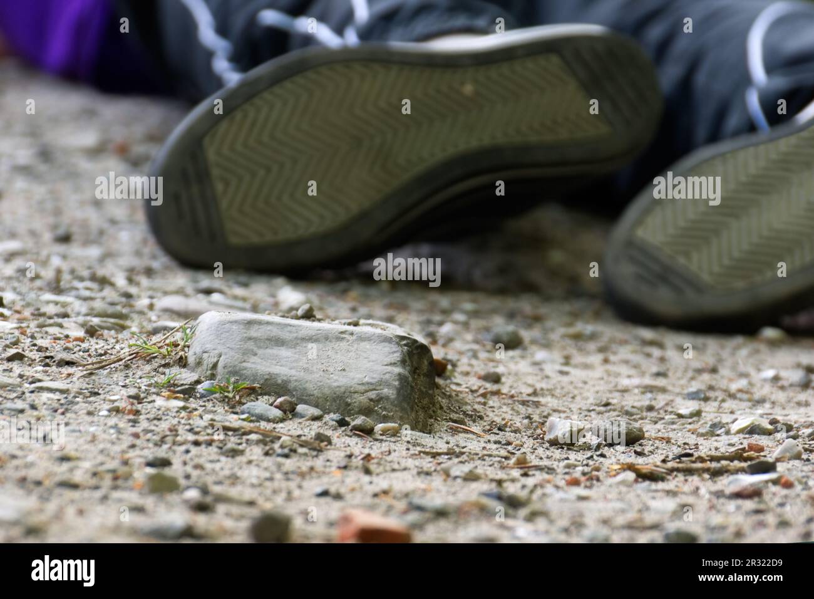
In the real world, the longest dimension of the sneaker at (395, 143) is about 28.0cm.
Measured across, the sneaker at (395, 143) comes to 10.1cm.
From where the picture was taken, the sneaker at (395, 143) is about 74.9cm away.
